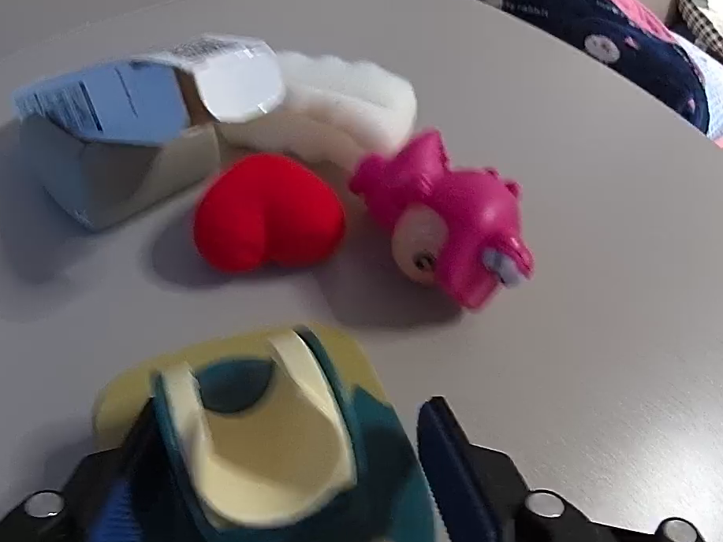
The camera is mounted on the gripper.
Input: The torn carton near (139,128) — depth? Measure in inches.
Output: The torn carton near (139,128) appears at a camera distance of 4.9 in.
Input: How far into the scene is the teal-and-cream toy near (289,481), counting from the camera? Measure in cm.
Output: In camera coordinates, the teal-and-cream toy near (289,481) has a depth of 8.4 cm.
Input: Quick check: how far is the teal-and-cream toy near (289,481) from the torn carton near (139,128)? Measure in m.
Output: The real-world distance between the teal-and-cream toy near (289,481) and the torn carton near (139,128) is approximately 0.099 m.
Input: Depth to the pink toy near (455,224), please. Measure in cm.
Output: The pink toy near (455,224) has a depth from the camera of 12.7 cm.
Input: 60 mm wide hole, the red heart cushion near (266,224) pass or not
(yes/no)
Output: yes
